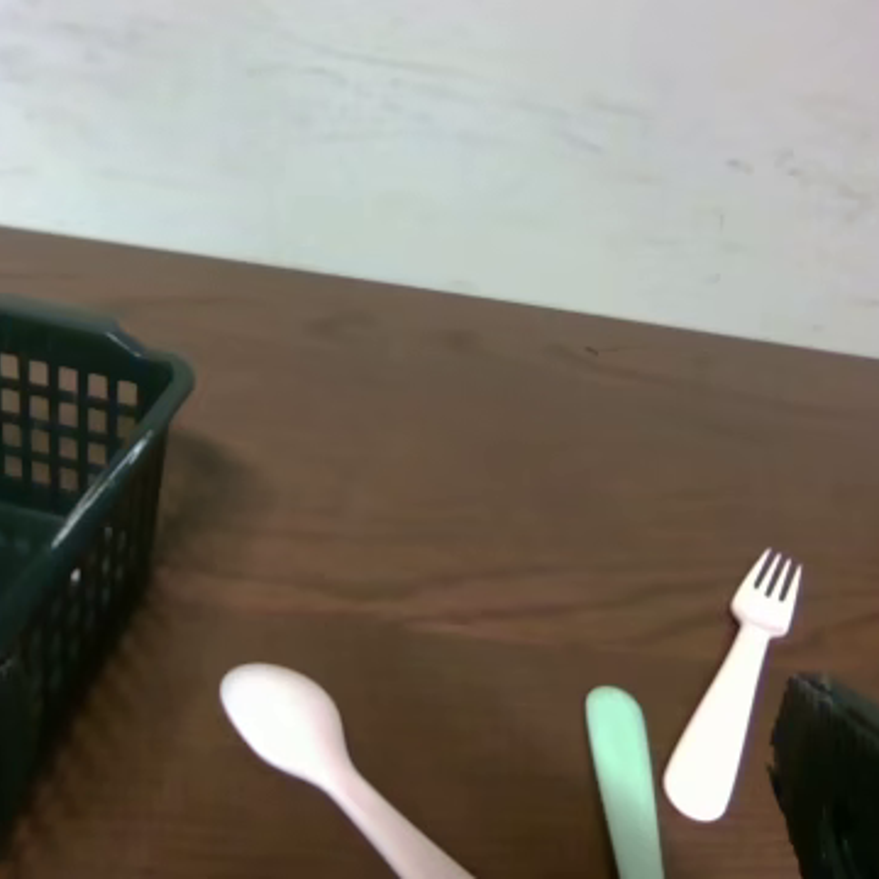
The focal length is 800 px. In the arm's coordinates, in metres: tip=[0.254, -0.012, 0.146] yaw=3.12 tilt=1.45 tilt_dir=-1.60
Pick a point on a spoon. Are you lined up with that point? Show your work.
Spoon: pixel (318, 736)
Where the gripper would land if lowered vertically: below the picture
Error right in the picture ~ -0.011 m
Error up in the picture ~ 0.114 m
Picture right, in the arm's axes = (cos(yaw), sin(yaw)) = (cos(3.12), sin(3.12)) = (-1.000, 0.022)
Picture up, in the arm's axes = (-sin(yaw), cos(yaw)) = (-0.022, -1.000)
Move = error right * picture right + error up * picture up = -0.011 * (-1.000, 0.022) + 0.114 * (-0.022, -1.000) = (0.008, -0.114) m
Target = tip + move = (0.254, -0.012) + (0.008, -0.114) = (0.262, -0.126) m
Length of the move = sqrt(0.008**2 + (-0.114)**2) = 0.114 m
Lined up (within 0.02 m)? 0.114 >= 0.02, so no
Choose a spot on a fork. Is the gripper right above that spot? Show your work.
Fork: pixel (733, 684)
Where the gripper would land if lowered vertically: below the picture
Error right in the picture ~ 0.155 m
Error up in the picture ~ 0.159 m
Picture right, in the arm's axes = (cos(yaw), sin(yaw)) = (cos(3.12), sin(3.12)) = (-1.000, 0.022)
Picture up, in the arm's axes = (-sin(yaw), cos(yaw)) = (-0.022, -1.000)
Move = error right * picture right + error up * picture up = 0.155 * (-1.000, 0.022) + 0.159 * (-0.022, -1.000) = (-0.158, -0.156) m
Target = tip + move = (0.254, -0.012) + (-0.158, -0.156) = (0.096, -0.168) m
Length of the move = sqrt((-0.158)**2 + (-0.156)**2) = 0.222 m
Lined up (within 0.02 m)? 0.222 >= 0.02, so no
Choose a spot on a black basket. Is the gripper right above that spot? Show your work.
Black basket: pixel (89, 523)
Where the gripper would land if lowered vertically: below the picture
Error right in the picture ~ -0.083 m
Error up in the picture ~ 0.119 m
Picture right, in the arm's axes = (cos(yaw), sin(yaw)) = (cos(3.12), sin(3.12)) = (-1.000, 0.022)
Picture up, in the arm's axes = (-sin(yaw), cos(yaw)) = (-0.022, -1.000)
Move = error right * picture right + error up * picture up = -0.083 * (-1.000, 0.022) + 0.119 * (-0.022, -1.000) = (0.080, -0.121) m
Target = tip + move = (0.254, -0.012) + (0.080, -0.121) = (0.334, -0.133) m
Length of the move = sqrt(0.080**2 + (-0.121)**2) = 0.145 m
Lined up (within 0.02 m)? 0.145 >= 0.02, so no
